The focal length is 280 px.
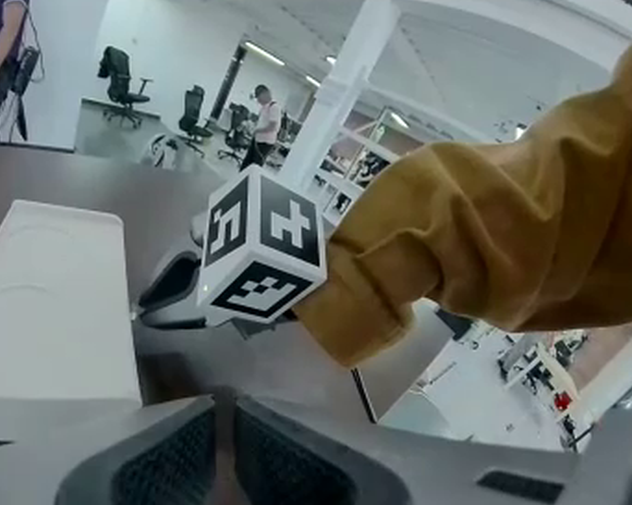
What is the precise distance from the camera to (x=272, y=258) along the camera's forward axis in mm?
155

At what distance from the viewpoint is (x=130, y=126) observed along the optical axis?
364.3cm

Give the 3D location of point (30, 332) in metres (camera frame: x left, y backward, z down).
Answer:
(0.187, -0.118, 0.056)

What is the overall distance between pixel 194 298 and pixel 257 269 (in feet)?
0.32

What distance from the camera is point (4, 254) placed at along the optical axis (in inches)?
5.52

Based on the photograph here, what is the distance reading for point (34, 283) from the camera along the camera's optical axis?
0.473 ft

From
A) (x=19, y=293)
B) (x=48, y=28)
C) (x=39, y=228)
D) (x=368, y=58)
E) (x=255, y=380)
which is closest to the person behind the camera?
(x=19, y=293)

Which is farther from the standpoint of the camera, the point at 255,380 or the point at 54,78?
the point at 54,78

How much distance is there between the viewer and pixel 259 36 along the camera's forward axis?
5103mm

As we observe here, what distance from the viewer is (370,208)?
0.22 m

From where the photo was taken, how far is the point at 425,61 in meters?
3.85

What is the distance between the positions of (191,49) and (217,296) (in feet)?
19.87

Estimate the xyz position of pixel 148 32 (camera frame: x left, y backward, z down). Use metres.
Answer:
(2.535, -3.503, -3.917)

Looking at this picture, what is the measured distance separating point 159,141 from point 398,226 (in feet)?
8.86

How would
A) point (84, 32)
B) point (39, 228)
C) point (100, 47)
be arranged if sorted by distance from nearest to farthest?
point (39, 228), point (84, 32), point (100, 47)

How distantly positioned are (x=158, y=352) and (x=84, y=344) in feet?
0.43

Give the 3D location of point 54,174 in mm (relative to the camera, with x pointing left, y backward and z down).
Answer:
(509, -388, -171)

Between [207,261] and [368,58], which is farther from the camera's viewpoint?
[368,58]

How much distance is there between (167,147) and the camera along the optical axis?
90.13 inches

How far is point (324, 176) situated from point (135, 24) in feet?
13.94

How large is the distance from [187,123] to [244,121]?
1.26m

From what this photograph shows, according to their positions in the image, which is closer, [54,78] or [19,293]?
[19,293]

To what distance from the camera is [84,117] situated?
9.758 ft
